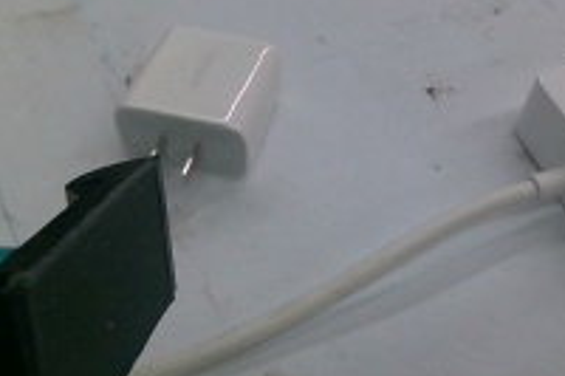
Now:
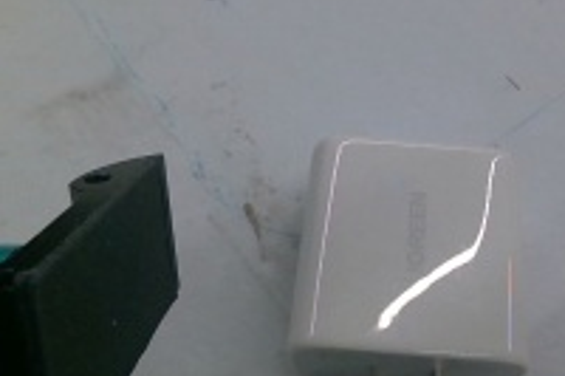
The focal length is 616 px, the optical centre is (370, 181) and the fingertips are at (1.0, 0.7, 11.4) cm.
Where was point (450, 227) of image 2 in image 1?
[223, 73]
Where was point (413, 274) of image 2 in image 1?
[192, 89]
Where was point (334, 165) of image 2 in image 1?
[168, 37]
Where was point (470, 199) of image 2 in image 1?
[241, 64]
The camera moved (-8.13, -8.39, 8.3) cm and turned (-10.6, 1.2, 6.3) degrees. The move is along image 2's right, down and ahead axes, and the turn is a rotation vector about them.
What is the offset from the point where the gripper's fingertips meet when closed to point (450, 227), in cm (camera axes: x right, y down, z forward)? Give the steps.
Match in image 1: (223, 73)
Lens distortion: small
Without the rotation = (223, 73) rotated by (10.6, -1.2, -6.3) degrees = (184, -32)
Parallax in x = 184 - 450 = -266 px
Pixels from centre = 184 - 370 = -186 px
Depth = (focal length × move right - pixels from centre × move ahead) / parallax = (616 × (-8.13) - (-186) × 8.3) / (-266) = (-5008.08 - (-1543.8)) / (-266) = -3464.28 / (-266) = 13.0 cm
Right of the camera = (x - centre x) × depth / focal length = (450 - 370) × 13.0 / 616 = 1.7 cm
Down from the camera = (y - centre y) × depth / focal length = (227 - 181) × 13.0 / 616 = 1.0 cm
From the fingertips = (right, down, depth) - fingertips = (1.7, 1.0, 13.0) - (1.0, 0.7, 11.4) = (0.7, 0.3, 1.6) cm
Would closing now pinch that exact spot? maybe
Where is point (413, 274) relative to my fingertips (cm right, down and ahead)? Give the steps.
Match in image 1: (192, 89)
Lens distortion: small
Without the rotation = (192, 89) rotated by (10.6, -1.2, -6.3) degrees = (154, -11)
Parallax in y = -11 - 274 = -285 px
Pixels from centre = -11 - 181 = -192 px
Depth = (focal length × move down - pixels from centre × move ahead) / parallax = (616 × (-8.39) - (-192) × 8.3) / (-285) = (-5168.24 - (-1593.6)) / (-285) = -3574.64 / (-285) = 12.5 cm
Right of the camera = (x - centre x) × depth / focal length = (413 - 370) × 12.5 / 616 = 0.9 cm
Down from the camera = (y - centre y) × depth / focal length = (274 - 181) × 12.5 / 616 = 1.9 cm
From the fingertips = (right, down, depth) - fingertips = (0.9, 1.9, 12.5) - (1.0, 0.7, 11.4) = (-0.1, 1.2, 1.1) cm
Would closing now pinch that exact spot? maybe
